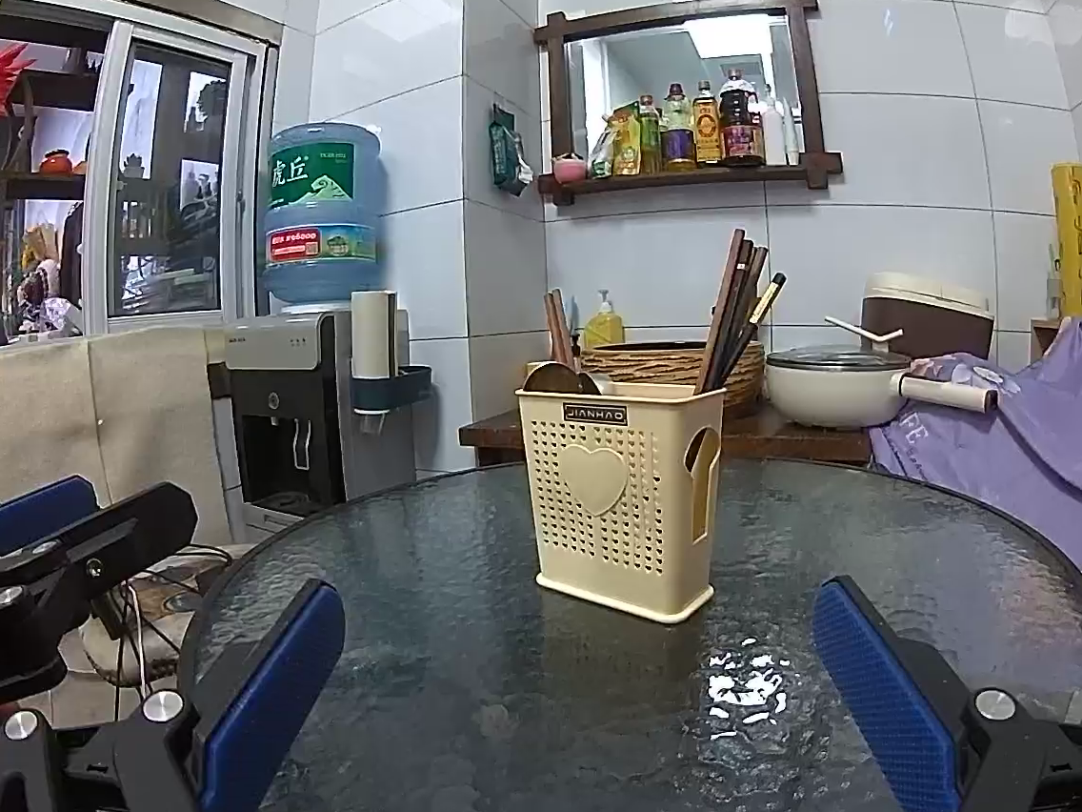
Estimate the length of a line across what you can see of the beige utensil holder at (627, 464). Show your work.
Physical size ≈ 13.8 cm
Opposite edges: (531, 495), (715, 506)
Size in the image = √((715 - 531)² + (506 - 495)²) = 184 px
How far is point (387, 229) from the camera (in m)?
1.276
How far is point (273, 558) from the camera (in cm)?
51.4
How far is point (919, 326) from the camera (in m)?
1.029
